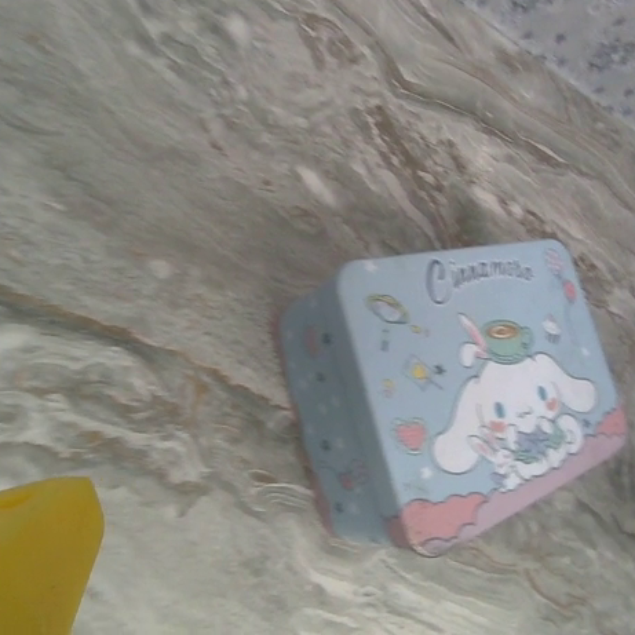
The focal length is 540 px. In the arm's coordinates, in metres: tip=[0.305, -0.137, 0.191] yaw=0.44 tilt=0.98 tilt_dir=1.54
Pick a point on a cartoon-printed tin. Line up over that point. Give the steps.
Cartoon-printed tin: pixel (453, 393)
Spot straight below the gripper: (137, 517)
Gap right in the picture ≈ 0.114 m
Gap up in the picture ≈ 0.055 m
Picture right, in the arm's axes = (cos(yaw), sin(yaw)) = (cos(0.44), sin(0.44)) = (0.905, 0.426)
Picture up, in the arm's axes = (-sin(yaw), cos(yaw)) = (-0.426, 0.905)
Move = gap right · picture right + gap up · picture up = 0.114 · (0.905, 0.426) + 0.055 · (-0.426, 0.905) = (0.080, 0.098) m
Goal = tip + move = (0.305, -0.137) + (0.080, 0.098) = (0.385, -0.039) m
Length of the move = √(0.080² + 0.098²) = 0.127 m
Lined up before moving (within 0.02 m)? 0.127 ≥ 0.02, so no
